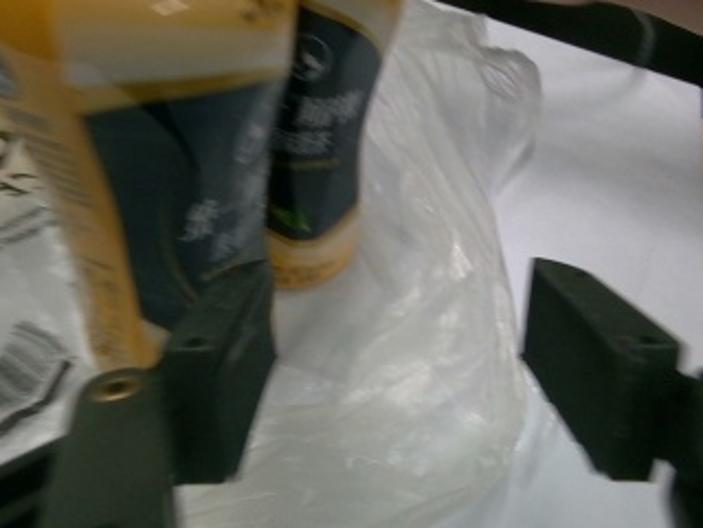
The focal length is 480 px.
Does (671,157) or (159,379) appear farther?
(671,157)

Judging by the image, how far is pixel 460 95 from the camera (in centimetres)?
32.9

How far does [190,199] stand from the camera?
0.10 meters

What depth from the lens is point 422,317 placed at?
19.7 cm

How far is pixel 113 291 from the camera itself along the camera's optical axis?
0.375ft

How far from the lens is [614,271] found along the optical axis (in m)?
0.23

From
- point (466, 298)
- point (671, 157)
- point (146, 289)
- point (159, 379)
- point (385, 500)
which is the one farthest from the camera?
point (671, 157)

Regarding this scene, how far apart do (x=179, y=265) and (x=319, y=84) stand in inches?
2.55

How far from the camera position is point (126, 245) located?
102mm

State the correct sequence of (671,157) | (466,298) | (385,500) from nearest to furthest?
1. (385,500)
2. (466,298)
3. (671,157)

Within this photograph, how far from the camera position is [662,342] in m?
0.07

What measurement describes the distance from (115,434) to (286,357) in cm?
11.9

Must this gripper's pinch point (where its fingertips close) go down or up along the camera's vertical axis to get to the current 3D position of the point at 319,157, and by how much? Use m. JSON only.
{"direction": "up", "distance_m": 0.042}

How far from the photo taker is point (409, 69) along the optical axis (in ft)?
1.11

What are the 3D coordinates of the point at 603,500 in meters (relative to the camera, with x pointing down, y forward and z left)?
(0.079, 0.158, -0.084)

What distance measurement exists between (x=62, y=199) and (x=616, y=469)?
0.360ft

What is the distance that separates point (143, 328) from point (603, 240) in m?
0.23

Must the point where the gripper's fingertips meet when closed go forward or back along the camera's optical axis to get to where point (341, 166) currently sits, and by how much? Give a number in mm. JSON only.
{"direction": "forward", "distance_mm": 50}

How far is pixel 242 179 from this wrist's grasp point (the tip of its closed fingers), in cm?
4.4

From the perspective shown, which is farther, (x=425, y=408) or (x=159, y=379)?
(x=425, y=408)

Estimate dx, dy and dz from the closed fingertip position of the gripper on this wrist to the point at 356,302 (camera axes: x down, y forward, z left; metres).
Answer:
(0.008, 0.084, 0.008)

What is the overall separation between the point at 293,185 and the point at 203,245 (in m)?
0.06

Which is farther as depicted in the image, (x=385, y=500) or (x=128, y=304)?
(x=385, y=500)

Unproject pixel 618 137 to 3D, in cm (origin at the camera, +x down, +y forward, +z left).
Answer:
(-8.7, 32.6, -18.4)

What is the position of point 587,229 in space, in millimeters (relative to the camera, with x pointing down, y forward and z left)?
(-18, 252, -126)

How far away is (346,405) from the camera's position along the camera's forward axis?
0.549 ft

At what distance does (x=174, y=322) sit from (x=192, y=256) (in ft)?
0.05
